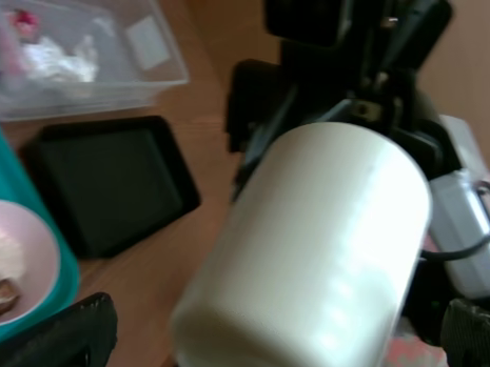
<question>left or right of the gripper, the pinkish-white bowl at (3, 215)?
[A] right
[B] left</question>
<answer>[B]</answer>
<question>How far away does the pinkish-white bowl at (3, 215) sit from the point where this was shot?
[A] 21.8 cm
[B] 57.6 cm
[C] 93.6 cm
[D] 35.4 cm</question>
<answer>[D]</answer>
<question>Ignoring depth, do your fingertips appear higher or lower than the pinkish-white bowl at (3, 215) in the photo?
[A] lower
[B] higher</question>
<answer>[A]</answer>
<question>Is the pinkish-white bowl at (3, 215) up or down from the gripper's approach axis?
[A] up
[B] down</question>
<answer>[B]</answer>
